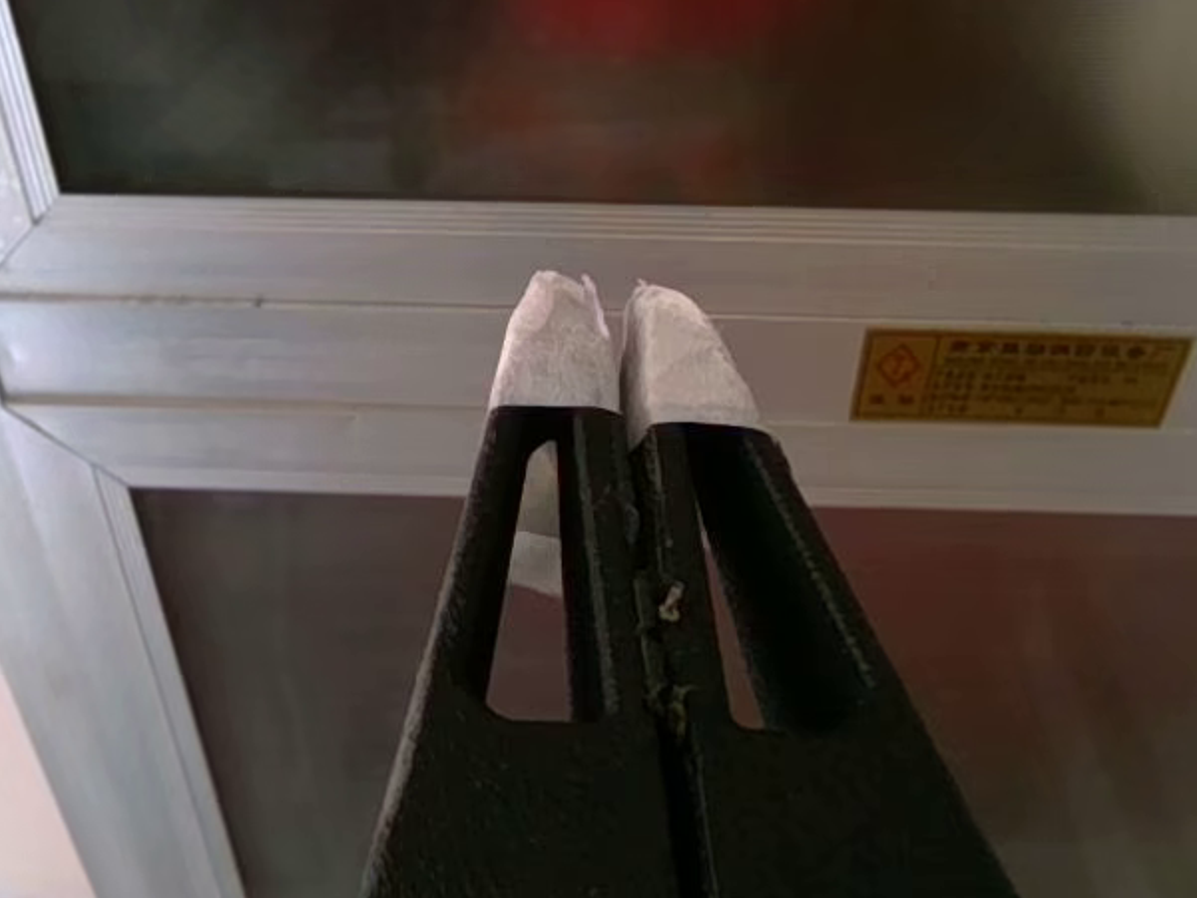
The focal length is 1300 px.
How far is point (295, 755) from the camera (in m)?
0.52
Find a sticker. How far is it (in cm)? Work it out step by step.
Position in the image: (945, 375)
Edges: (858, 371), (1177, 381)
Size in pixels = √((1177 − 858)² + (381 − 371)²) = 319 px
True size ≈ 9.0 cm
Depth = focal length × true size ÷ size in pixels = 1300 × 9.0 ÷ 319 = 36.7 cm
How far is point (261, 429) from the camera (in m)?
0.41
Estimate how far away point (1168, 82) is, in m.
0.33
